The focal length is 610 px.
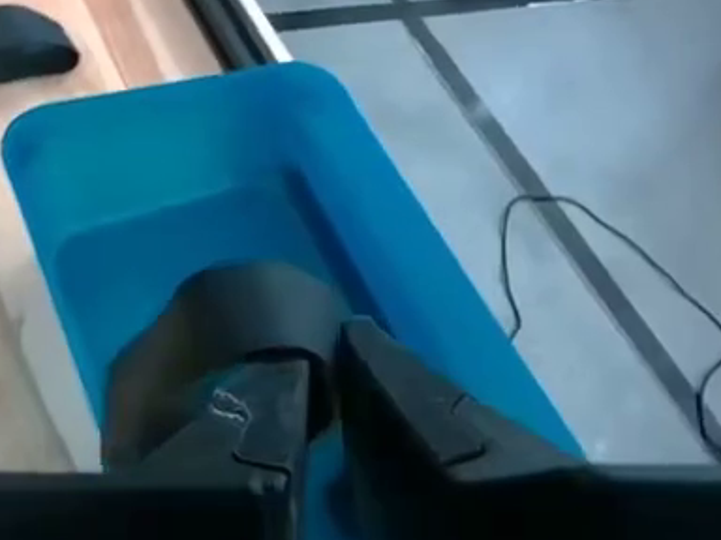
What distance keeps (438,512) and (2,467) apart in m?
0.181

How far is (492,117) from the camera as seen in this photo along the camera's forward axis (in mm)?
1705

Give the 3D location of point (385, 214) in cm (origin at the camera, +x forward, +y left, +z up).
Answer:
(23.4, -0.9, 2.1)

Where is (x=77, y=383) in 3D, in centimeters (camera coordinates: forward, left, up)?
(20.9, 10.1, -4.1)

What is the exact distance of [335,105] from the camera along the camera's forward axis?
237 millimetres

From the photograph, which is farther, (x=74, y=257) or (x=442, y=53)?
(x=442, y=53)

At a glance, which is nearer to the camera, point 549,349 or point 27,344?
point 27,344

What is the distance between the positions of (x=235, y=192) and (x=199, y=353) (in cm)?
17.8

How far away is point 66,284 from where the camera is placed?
0.734 ft

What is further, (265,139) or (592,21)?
(592,21)

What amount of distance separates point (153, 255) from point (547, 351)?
4.119 feet

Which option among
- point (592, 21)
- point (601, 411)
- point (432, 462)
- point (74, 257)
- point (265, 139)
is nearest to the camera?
point (432, 462)

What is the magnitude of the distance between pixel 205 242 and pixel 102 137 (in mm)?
66

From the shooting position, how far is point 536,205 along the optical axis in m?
1.596

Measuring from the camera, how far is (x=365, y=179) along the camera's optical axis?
23.7 centimetres

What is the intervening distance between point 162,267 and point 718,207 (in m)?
1.949

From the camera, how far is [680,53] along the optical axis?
2.214m

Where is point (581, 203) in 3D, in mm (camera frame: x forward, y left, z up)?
(1660, -560, 174)

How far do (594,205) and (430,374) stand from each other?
67.07 inches

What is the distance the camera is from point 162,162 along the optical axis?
23.3cm

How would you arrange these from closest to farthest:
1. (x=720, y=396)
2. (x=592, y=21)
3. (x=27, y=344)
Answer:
(x=27, y=344)
(x=720, y=396)
(x=592, y=21)

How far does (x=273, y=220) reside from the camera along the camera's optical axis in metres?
0.269

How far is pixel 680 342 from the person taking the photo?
1.545 m
